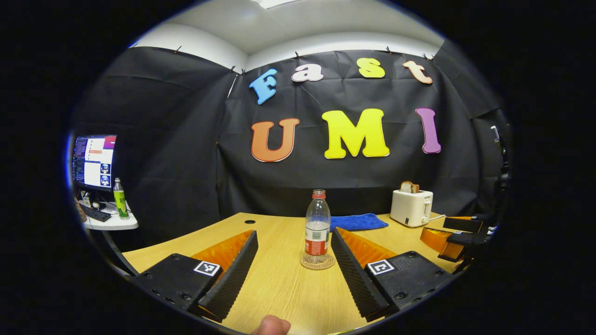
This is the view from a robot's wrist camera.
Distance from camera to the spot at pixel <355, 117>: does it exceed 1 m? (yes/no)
no
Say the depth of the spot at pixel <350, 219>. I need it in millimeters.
556 mm
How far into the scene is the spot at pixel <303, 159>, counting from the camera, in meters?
0.745 m
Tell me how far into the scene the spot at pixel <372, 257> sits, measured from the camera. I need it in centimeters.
8.2 cm
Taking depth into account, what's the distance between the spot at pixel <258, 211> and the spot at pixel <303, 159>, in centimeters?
41.9 cm
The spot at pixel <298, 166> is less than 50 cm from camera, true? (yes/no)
no
